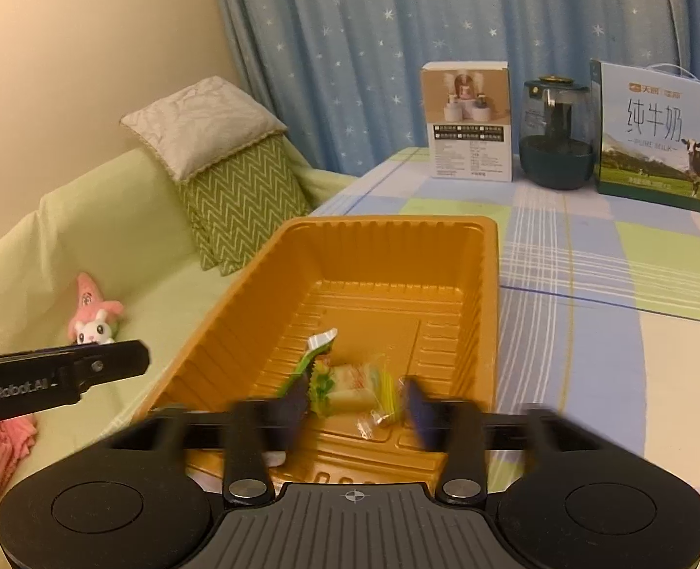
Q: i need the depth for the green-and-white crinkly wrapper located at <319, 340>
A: 27 centimeters, roughly.
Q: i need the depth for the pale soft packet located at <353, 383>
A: 25 centimeters, roughly.
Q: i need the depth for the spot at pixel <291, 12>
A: 105 centimeters, roughly.
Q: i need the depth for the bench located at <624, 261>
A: 31 centimeters, roughly.
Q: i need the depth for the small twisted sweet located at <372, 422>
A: 23 centimeters, roughly.
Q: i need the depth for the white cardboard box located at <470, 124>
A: 49 centimeters, roughly.
